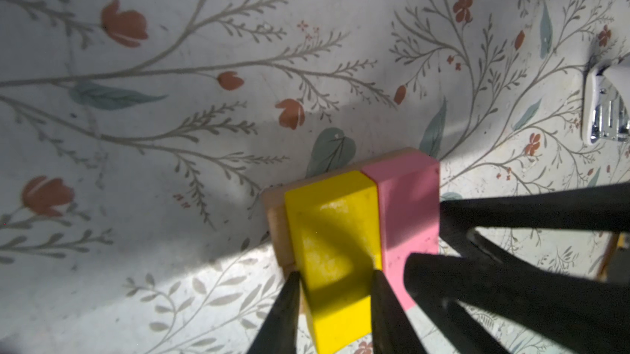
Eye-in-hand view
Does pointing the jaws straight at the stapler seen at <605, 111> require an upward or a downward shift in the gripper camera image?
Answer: up
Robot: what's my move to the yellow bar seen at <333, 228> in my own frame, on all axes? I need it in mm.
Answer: 0 to the right, then 26 up, then 2 forward
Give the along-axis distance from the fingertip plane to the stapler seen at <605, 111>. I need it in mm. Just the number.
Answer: 104
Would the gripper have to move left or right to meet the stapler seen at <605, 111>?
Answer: right
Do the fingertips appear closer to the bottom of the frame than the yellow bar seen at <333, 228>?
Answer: yes
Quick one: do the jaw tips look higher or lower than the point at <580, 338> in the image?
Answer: higher
